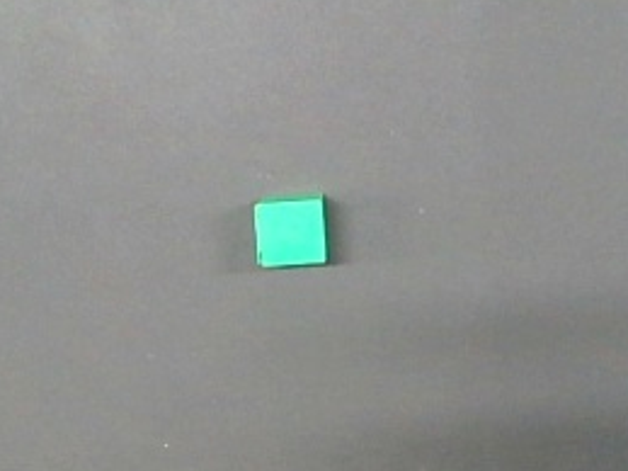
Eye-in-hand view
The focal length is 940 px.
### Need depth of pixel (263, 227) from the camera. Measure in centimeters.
Around 54.6 cm

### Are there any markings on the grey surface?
Yes, the grey surface is mostly plain with a few tiny pale specks on it.

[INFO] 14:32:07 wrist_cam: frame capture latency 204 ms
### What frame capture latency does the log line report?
The log line reports a frame capture latency of 204 ms.

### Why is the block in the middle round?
The block isn't round; its top face looks square.

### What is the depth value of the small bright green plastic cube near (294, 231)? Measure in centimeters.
Around 54.5 cm

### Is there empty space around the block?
Yes, the surface around the block is clear of other objects.

